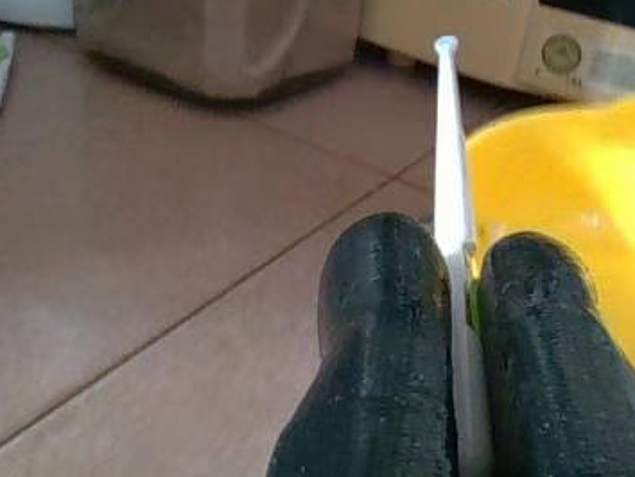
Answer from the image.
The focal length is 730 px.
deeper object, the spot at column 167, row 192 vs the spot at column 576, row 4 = the spot at column 576, row 4
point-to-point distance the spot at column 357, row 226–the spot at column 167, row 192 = 19.6 cm
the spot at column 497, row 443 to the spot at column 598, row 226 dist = 18.5 cm
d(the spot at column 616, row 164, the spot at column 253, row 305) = 13.3 cm
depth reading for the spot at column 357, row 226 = 10.0 cm
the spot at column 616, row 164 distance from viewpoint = 24.0 cm
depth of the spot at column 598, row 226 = 23.8 cm
